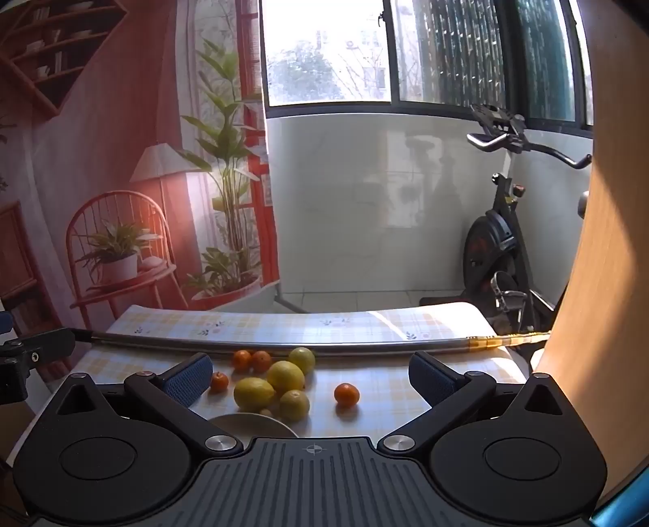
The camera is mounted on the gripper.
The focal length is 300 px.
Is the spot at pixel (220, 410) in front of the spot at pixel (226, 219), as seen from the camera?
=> Yes.
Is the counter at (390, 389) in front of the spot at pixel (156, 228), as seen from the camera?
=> Yes.
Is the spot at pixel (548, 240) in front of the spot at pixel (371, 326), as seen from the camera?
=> No.
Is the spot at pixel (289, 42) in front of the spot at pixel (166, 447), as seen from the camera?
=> No.
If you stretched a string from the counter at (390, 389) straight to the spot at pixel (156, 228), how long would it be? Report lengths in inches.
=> 39
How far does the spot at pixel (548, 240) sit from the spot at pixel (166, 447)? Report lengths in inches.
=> 59
